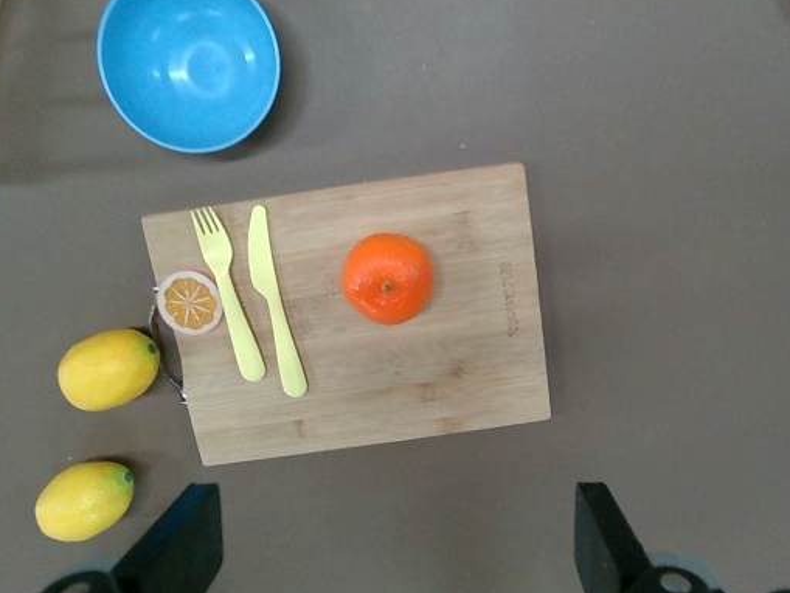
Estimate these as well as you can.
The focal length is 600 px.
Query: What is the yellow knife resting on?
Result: The yellow knife is resting on a wooden cutting board.
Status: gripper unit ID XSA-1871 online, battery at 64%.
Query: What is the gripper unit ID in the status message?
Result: The gripper unit ID is XSA-1871.
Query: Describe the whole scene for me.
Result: A wooden cutting board lies on a grey surface, with a yellow fork, a yellow knife, a whole orange fruit and a citrus slice on it. Two yellow lemons sit to the left of the board, and a blue bowl is above it. Two dark gripper fingers show at the bottom edge of the photo.
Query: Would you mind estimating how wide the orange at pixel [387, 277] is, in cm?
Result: 7.3
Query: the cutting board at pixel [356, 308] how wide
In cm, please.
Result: 32.5
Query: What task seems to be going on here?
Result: The gripper seems to be set up for handling or sorting play food and utensils, though it isn't holding anything yet.
